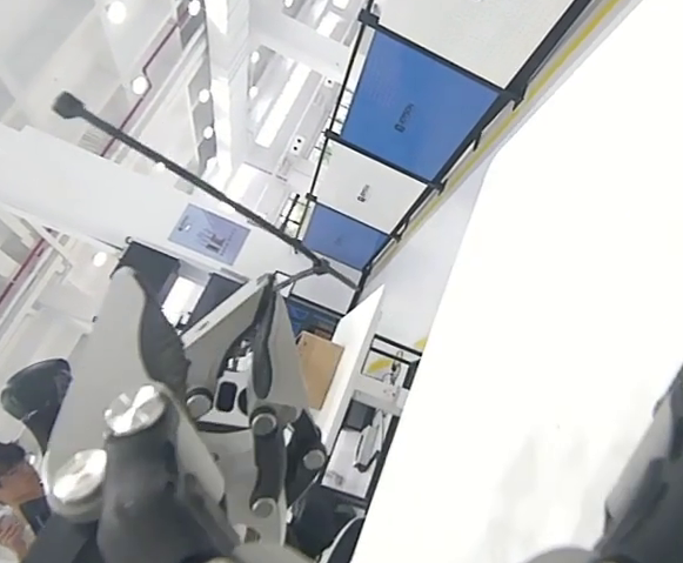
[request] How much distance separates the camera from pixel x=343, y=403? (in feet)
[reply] 5.1
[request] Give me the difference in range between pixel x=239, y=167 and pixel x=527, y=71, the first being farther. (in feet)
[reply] 12.1
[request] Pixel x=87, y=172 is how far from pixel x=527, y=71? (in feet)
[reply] 11.9
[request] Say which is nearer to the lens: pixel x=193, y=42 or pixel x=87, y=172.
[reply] pixel x=87, y=172
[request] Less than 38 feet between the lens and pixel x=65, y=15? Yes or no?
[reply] yes
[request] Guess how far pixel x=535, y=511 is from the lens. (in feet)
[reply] 1.0
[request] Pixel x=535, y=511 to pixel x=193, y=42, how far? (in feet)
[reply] 22.2
